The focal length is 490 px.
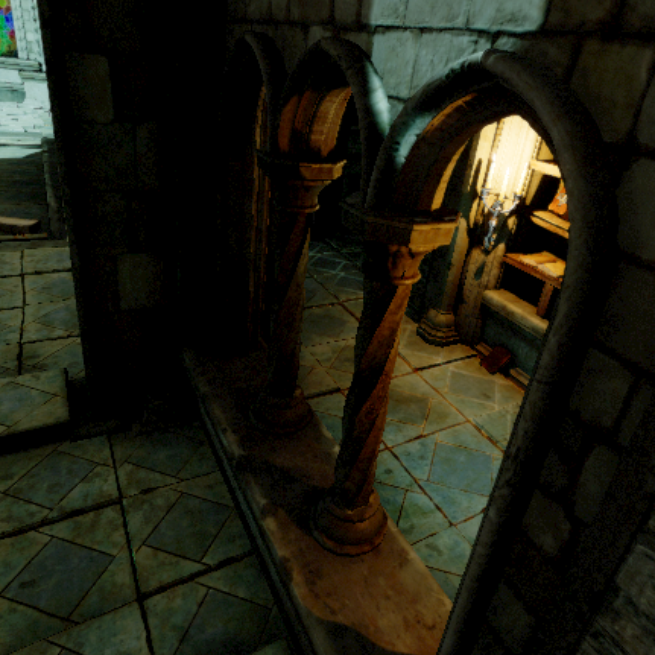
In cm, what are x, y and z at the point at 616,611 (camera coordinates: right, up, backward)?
(69, -67, -116)

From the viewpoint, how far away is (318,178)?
2.54 metres

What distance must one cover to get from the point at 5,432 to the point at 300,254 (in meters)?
2.87

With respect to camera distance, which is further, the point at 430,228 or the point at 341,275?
the point at 341,275

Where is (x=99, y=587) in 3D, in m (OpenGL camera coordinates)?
(-1.38, -1.59, -3.24)

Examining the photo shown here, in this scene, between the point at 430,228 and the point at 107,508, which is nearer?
the point at 430,228

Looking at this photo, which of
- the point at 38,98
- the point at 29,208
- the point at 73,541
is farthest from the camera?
the point at 38,98

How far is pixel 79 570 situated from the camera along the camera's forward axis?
333 centimetres

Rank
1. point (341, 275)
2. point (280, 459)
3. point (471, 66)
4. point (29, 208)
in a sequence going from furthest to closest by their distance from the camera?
point (29, 208)
point (341, 275)
point (280, 459)
point (471, 66)

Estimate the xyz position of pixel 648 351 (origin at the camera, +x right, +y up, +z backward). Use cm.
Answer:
(76, -5, -109)

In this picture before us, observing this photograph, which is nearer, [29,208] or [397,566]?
[397,566]

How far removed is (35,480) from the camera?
12.6ft

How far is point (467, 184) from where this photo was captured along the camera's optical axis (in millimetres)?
5284

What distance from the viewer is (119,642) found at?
9.70 ft

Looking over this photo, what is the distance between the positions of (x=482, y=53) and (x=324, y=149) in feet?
4.79

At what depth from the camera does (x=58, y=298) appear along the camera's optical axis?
6229 mm

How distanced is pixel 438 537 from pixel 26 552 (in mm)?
2785

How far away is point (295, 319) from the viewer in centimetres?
309

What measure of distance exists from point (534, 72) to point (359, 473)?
199 centimetres

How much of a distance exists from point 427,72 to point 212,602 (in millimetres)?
3199

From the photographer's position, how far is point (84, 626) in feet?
9.89

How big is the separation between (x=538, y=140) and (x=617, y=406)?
15.1 ft

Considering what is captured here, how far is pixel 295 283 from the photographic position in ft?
9.72
